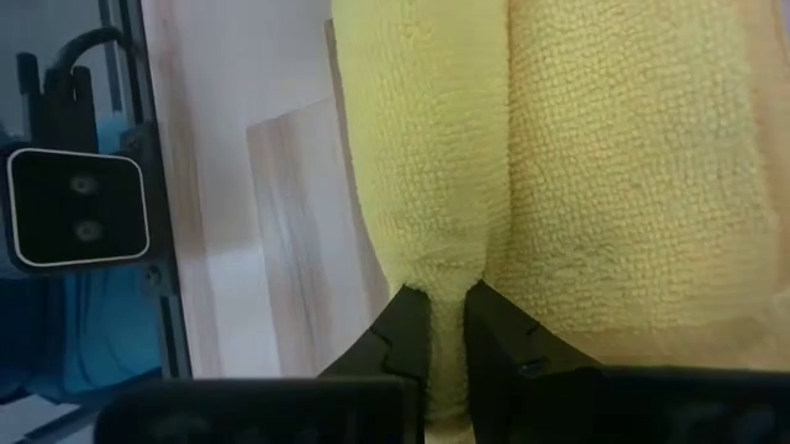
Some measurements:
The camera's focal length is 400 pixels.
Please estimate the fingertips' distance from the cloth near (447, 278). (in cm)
roughly 1.8 centimeters
